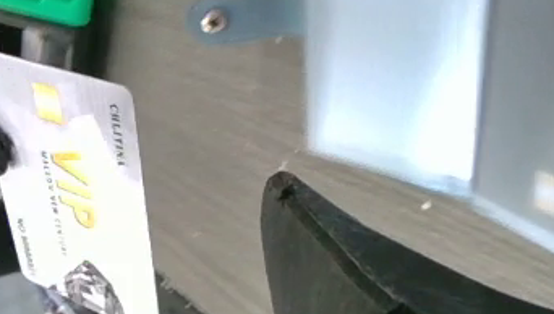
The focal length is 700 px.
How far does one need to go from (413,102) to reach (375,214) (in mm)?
69

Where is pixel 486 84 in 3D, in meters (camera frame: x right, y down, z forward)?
(0.058, -0.021, 0.212)

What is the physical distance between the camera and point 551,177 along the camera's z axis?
19.9cm

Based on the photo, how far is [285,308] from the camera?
0.420 ft

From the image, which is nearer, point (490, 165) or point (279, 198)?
point (279, 198)

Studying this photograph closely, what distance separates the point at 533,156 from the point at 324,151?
2.97 inches

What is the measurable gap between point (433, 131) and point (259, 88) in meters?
0.113

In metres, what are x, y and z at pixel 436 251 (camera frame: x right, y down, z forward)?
(0.055, 0.033, 0.271)

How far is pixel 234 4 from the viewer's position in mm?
276

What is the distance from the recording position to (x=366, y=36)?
0.769ft

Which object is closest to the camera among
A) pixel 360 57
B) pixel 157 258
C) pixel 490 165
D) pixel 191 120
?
pixel 490 165

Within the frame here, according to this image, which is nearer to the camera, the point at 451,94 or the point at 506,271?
the point at 451,94

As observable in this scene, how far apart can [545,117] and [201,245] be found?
0.788 feet

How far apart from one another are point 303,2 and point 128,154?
4.37 inches

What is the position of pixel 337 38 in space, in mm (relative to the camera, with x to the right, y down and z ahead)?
(20, -40, 240)

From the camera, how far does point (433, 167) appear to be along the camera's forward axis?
238 mm

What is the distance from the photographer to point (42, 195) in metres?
0.190

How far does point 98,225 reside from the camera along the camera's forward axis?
186mm

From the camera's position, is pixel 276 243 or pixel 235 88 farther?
pixel 235 88

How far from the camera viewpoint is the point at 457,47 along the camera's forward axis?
0.720 feet

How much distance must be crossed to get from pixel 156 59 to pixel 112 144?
0.240m

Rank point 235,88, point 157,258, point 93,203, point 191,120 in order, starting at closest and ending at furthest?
point 93,203 < point 235,88 < point 191,120 < point 157,258

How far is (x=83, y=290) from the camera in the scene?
0.677ft
